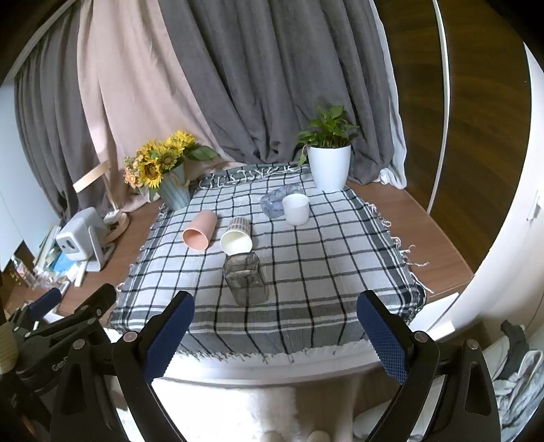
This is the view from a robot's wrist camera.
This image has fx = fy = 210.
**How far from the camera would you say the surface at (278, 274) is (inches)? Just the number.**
17.3

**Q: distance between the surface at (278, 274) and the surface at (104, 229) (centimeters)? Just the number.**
63.3

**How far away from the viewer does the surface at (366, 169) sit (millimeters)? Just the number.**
657

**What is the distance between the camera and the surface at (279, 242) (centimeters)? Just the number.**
51.5

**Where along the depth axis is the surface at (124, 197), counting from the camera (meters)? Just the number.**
0.818

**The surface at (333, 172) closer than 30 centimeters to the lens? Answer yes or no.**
No

